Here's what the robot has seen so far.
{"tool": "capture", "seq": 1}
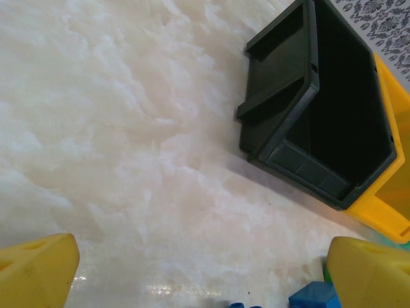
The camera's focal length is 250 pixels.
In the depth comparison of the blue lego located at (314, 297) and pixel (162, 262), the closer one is pixel (162, 262).
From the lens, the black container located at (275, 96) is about nineteen centimetres away.
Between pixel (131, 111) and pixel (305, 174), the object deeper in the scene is pixel (305, 174).
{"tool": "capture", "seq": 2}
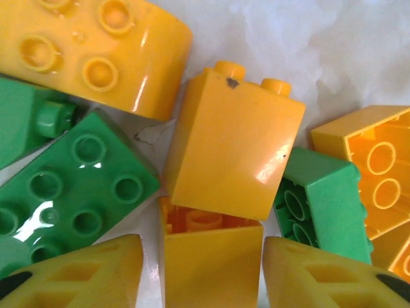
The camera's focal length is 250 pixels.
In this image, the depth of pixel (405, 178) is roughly ten centimetres.
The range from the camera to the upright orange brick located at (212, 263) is eight centimetres.
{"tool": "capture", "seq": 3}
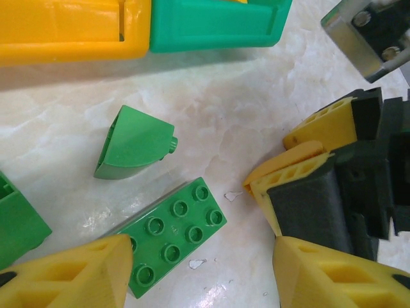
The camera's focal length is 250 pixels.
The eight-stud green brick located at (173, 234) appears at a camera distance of thirteen centimetres.
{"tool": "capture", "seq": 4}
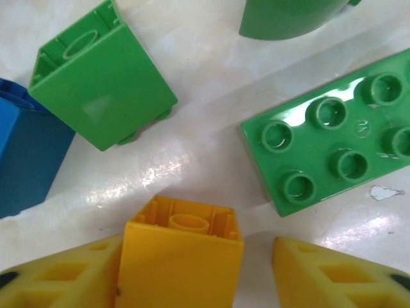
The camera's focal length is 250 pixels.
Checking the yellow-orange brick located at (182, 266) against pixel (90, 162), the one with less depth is the yellow-orange brick located at (182, 266).
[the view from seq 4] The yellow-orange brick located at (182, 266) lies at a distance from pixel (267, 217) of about four centimetres.
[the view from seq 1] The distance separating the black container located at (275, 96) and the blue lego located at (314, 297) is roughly fifteen centimetres.
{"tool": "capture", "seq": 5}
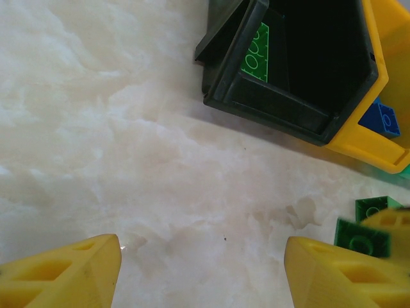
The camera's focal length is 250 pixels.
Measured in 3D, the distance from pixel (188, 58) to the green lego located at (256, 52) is seven centimetres.
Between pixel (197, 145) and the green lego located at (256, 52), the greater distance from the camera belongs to the green lego located at (256, 52).
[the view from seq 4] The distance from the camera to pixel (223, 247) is six centimetres.
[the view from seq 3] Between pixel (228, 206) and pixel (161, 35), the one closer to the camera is pixel (161, 35).
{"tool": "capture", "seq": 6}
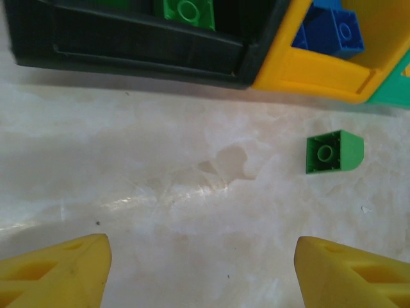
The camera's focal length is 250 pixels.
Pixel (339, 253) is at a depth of eight centimetres.
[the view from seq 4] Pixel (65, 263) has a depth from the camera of seven centimetres.
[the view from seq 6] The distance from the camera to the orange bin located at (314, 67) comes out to seventeen centimetres.
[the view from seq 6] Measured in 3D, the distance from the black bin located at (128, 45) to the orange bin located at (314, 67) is twelve centimetres.
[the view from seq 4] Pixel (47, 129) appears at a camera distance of eight centimetres.
